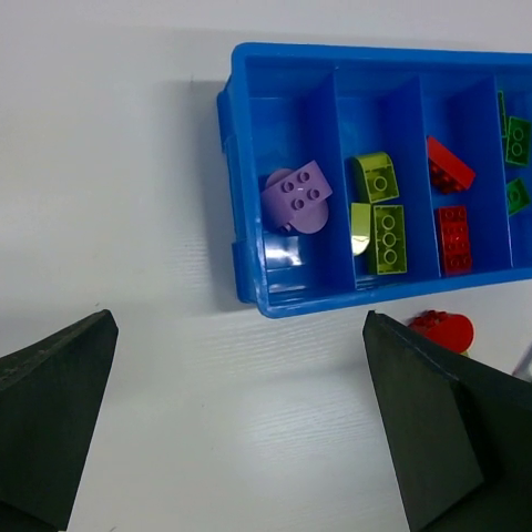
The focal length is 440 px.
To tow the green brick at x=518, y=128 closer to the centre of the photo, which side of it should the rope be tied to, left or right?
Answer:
left
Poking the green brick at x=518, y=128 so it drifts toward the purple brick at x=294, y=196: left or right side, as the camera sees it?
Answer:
right
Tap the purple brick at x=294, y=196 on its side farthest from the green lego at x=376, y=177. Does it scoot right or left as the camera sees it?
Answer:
right
